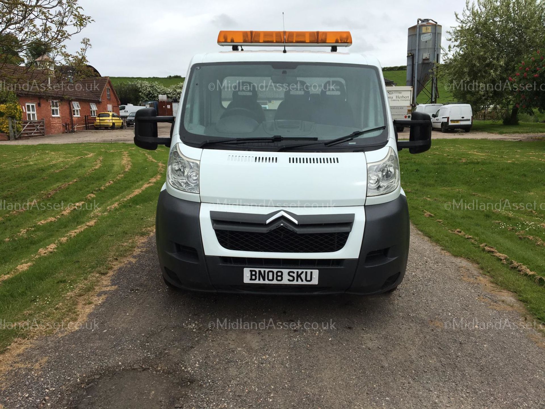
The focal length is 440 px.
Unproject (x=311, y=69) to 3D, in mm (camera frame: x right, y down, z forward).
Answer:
(386, -1326, 4293)

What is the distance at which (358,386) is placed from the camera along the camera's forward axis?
9.53 ft

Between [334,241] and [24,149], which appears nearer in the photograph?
[334,241]

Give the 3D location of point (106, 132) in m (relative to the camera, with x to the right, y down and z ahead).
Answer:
(-15.16, -6.60, 39.91)

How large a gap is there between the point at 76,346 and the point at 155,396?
964 millimetres

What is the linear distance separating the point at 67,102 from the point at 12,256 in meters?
40.3

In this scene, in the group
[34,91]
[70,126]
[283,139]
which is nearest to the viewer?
[283,139]

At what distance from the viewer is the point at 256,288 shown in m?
3.58

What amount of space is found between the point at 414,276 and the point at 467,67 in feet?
103

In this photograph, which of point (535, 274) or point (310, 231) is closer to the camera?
point (310, 231)

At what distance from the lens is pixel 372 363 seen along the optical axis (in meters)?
3.19

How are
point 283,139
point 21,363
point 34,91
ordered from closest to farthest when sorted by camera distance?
point 21,363
point 283,139
point 34,91

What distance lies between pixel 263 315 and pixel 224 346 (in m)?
0.64

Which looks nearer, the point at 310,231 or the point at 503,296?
the point at 310,231

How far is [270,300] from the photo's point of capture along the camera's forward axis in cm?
430

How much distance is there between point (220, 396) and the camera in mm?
2781

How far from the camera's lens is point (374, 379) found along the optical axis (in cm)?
298

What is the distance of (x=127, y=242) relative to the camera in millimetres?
6129

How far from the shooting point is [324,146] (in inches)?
148

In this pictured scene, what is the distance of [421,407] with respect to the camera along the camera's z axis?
270 centimetres

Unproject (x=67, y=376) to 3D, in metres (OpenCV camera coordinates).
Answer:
(-1.38, 1.16, 2.95)

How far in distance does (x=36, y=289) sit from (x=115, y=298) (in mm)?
893

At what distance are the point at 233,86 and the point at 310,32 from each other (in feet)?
5.13
